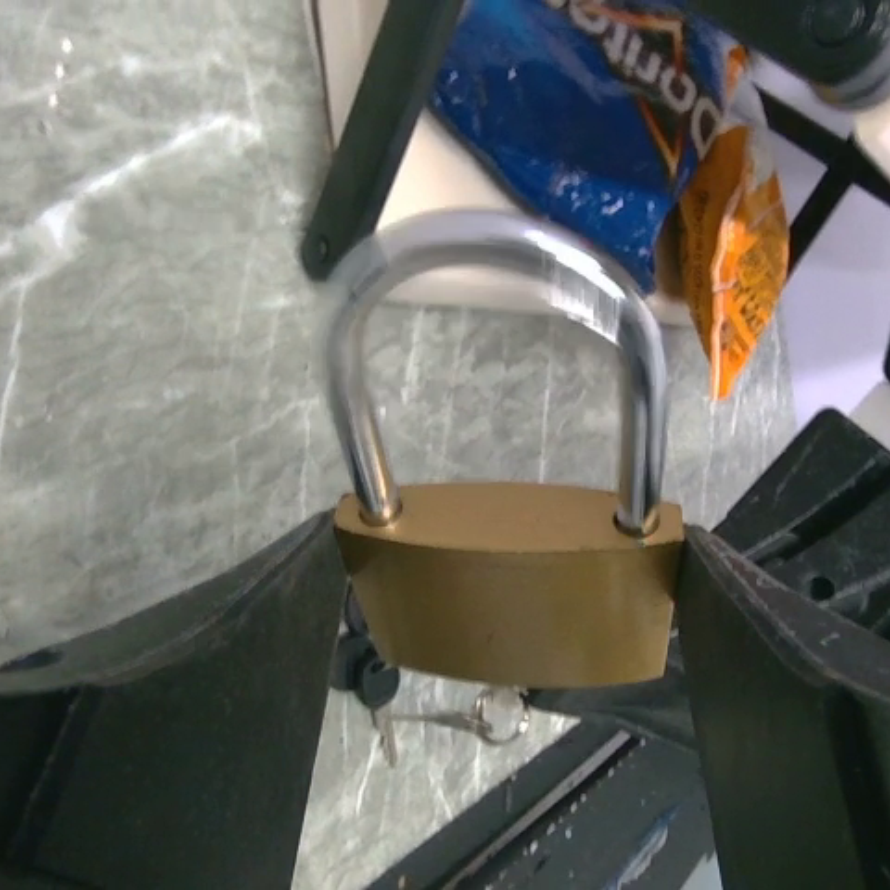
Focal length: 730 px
In reality, the padlock is 5.4 cm wide.
The estimated distance from the padlock near 488,583 to the blue snack bag near 588,102 is 30.4 cm.
When the padlock and the blue snack bag are compared by camera distance, the farther is the blue snack bag.
